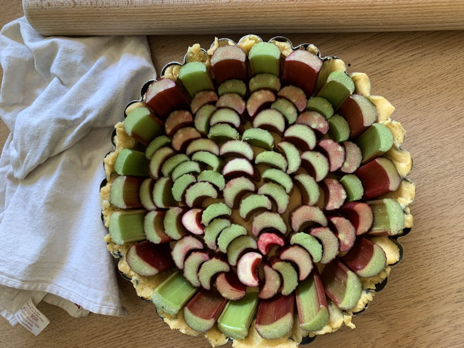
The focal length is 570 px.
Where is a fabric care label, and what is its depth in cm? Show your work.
Pixel: (31, 318)
Edges: (21, 307), (42, 329)
Size in pixels = sqrt((42 - 21)^2 + (329 - 307)^2) = 30 px
Physical size: about 2.8 cm
Distance = focal length * physical size / size in pixels = 570 * 2.8 / 30 = 53.2 cm
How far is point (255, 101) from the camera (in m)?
0.487
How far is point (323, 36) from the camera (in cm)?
52.3
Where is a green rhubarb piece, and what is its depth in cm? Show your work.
Pixel: (238, 316)
Edges: (225, 335), (255, 291)
Size in pixels = sqrt((255 - 225)^2 + (335 - 291)^2) = 53 px
Physical size: about 4.3 cm
Distance = focal length * physical size / size in pixels = 570 * 4.3 / 53 = 46.2 cm
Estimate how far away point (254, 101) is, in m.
0.487
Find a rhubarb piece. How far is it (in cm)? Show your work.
Pixel: (312, 303)
Edges: (313, 331), (314, 268)
Size in pixels = sqrt((314 - 313)^2 + (331 - 268)^2) = 63 px
Physical size: about 5.0 cm
Distance = focal length * physical size / size in pixels = 570 * 5.0 / 63 = 45.2 cm
